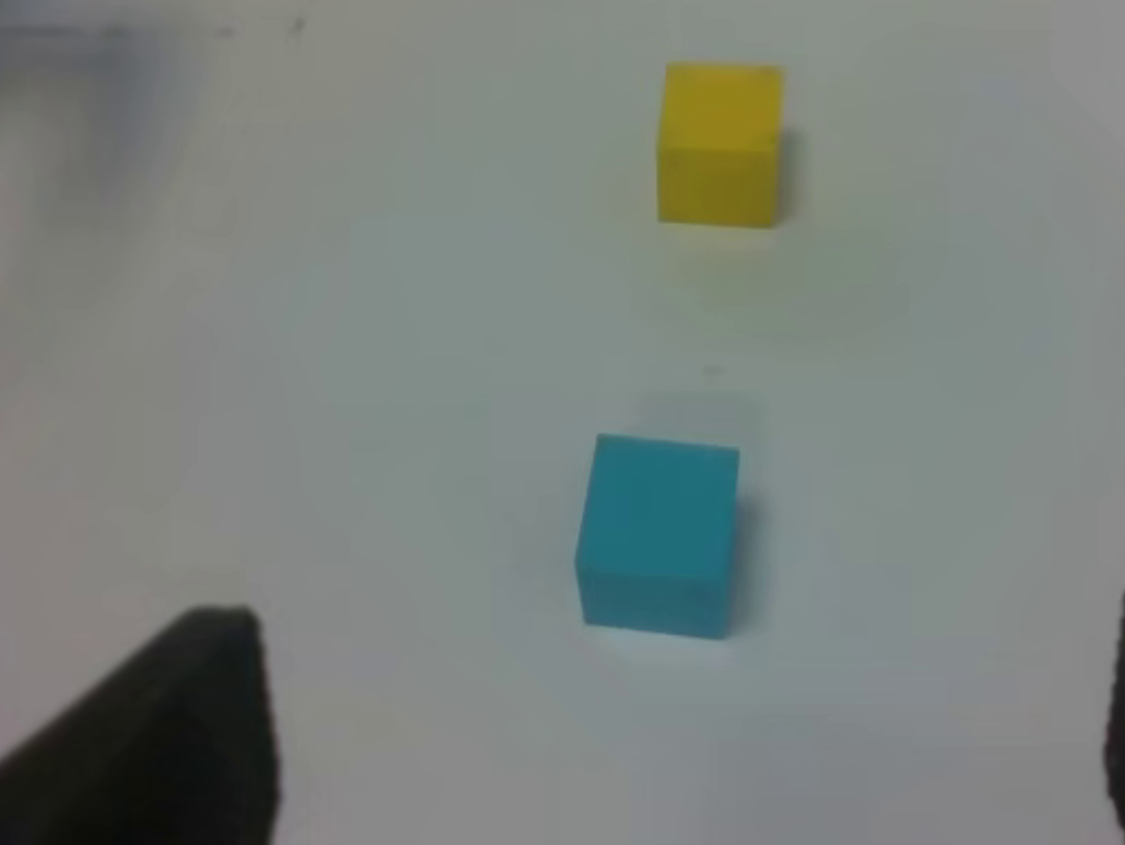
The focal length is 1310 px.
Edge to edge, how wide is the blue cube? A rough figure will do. 4 centimeters
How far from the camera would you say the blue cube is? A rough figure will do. 34 centimeters
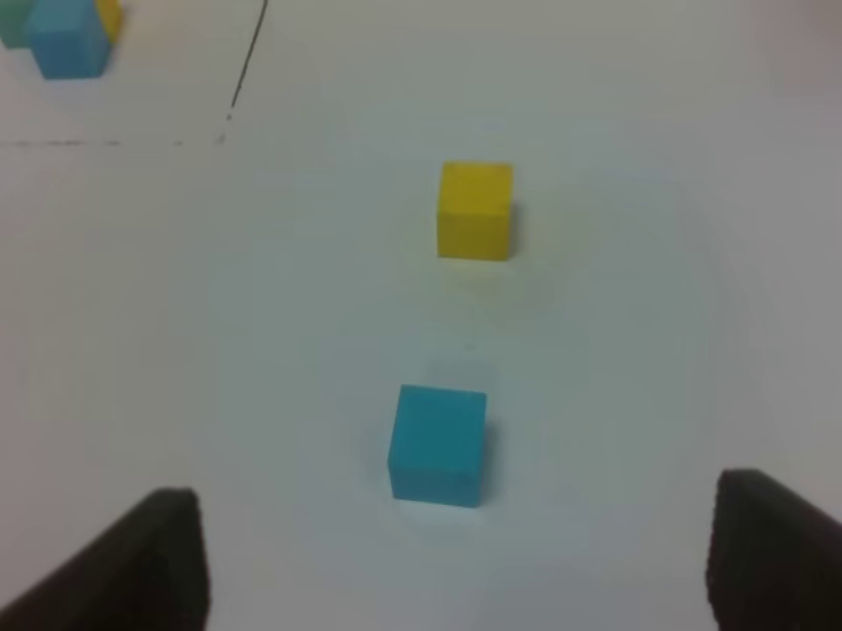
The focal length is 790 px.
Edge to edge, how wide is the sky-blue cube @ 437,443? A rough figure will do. 4 centimeters
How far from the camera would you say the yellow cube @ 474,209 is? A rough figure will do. 43 centimeters
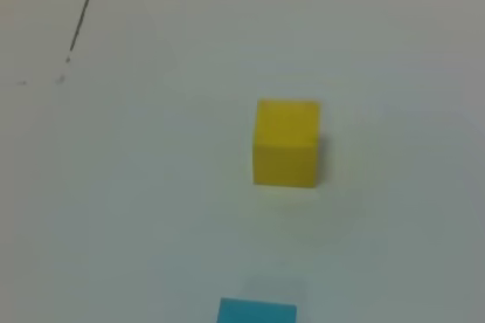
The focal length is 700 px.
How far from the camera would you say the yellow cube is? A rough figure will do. 43 centimeters
